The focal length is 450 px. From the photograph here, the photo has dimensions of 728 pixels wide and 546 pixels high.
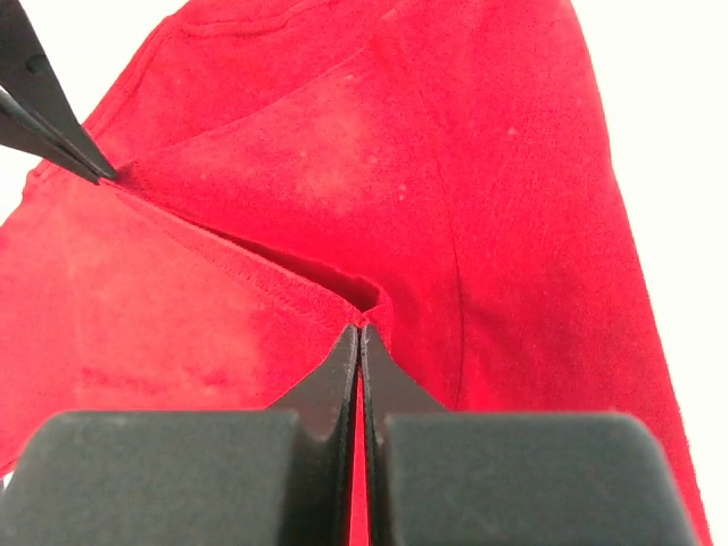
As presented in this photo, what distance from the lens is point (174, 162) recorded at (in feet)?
0.77

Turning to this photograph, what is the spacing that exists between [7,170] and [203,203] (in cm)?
23.1

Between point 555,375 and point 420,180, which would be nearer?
point 555,375

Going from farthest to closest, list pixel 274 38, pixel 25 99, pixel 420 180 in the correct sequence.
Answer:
pixel 274 38
pixel 420 180
pixel 25 99

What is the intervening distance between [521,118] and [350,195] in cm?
8.7

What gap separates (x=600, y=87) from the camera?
7.78 inches

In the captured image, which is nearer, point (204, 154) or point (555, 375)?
point (555, 375)

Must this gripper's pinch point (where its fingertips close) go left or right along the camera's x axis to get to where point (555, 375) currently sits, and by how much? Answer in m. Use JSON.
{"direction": "right", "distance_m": 0.085}

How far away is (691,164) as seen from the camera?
18.4cm

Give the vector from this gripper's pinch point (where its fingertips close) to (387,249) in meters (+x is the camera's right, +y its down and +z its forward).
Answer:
(0.013, -0.033, 0.070)

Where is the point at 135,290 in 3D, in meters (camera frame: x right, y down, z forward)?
(-0.150, 0.008, 0.292)

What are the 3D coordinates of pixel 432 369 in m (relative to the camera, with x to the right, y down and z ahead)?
(0.032, 0.043, 0.209)

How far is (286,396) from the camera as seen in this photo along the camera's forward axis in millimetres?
87

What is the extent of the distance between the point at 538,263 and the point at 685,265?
5.8 centimetres

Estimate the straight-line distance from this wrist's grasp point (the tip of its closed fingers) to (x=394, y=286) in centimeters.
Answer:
7.0

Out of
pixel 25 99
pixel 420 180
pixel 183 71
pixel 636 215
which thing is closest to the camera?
pixel 25 99

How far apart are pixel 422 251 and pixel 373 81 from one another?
0.305ft

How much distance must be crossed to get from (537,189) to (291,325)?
14.4 cm

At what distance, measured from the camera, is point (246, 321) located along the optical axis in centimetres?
26.0

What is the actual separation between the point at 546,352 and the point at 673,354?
5.0 cm

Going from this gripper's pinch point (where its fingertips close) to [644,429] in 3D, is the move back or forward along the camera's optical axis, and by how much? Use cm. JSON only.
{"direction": "back", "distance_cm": 11.5}

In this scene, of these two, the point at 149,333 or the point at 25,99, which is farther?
the point at 149,333

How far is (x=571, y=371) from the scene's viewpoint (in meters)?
0.19

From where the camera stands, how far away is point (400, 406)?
0.08 metres

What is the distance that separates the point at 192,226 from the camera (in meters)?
0.23

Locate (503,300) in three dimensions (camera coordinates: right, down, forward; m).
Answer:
(0.063, 0.010, 0.203)

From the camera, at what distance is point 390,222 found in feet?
0.72
